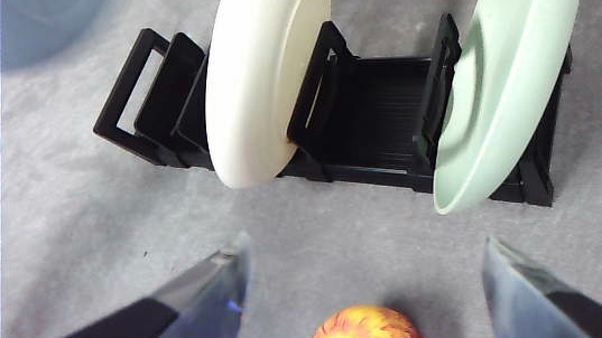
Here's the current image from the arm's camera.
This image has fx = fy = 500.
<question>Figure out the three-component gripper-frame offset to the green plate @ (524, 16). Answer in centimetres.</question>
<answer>It needs 6.6 cm to the right, 5.0 cm up and 10.3 cm forward.</answer>
